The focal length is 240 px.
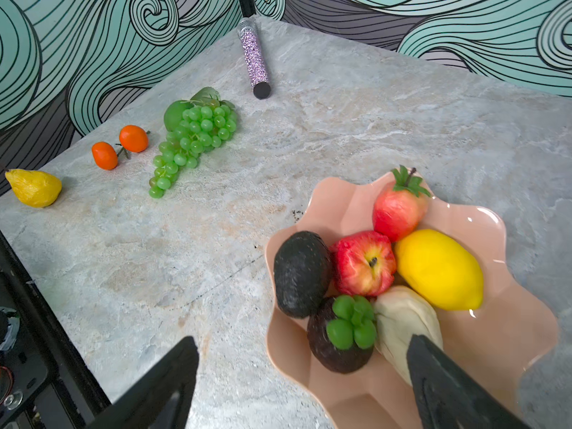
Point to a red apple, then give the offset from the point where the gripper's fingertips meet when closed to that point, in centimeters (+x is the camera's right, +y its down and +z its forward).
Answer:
[363, 264], offset (6.8, -0.5, 12.9)

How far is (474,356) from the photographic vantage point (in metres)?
0.209

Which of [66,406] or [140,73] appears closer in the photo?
[66,406]

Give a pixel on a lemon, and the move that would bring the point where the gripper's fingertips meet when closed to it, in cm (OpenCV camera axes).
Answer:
[439,269], offset (13.6, -0.2, 11.9)

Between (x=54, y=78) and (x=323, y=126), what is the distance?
51.9 cm

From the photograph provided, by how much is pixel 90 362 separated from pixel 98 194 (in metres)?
0.249

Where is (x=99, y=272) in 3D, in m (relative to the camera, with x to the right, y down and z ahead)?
(-0.257, 0.075, 0.355)

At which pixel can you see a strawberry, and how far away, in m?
[399, 211], 0.231 m

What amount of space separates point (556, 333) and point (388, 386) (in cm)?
13.9

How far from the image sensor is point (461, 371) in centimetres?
7.3

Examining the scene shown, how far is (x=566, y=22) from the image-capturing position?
337 mm

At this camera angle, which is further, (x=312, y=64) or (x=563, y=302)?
(x=312, y=64)

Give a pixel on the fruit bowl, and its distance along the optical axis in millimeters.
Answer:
(507,334), 201 millimeters

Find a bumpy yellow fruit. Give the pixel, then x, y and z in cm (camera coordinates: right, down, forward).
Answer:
(34,187), at (-38.4, -3.9, 39.9)

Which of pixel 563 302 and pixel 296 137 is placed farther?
pixel 296 137

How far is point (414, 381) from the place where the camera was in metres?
0.089

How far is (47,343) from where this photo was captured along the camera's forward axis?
31.7 cm

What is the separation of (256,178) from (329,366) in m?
0.269

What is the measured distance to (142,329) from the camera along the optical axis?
30.7 centimetres

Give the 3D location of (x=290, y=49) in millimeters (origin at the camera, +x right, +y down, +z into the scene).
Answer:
(14, -363, 560)

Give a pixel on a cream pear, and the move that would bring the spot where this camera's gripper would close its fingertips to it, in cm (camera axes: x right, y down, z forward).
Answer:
[406,327], offset (9.6, 4.0, 10.3)

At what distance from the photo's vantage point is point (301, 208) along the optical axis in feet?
1.151

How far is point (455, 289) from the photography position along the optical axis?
0.208 metres
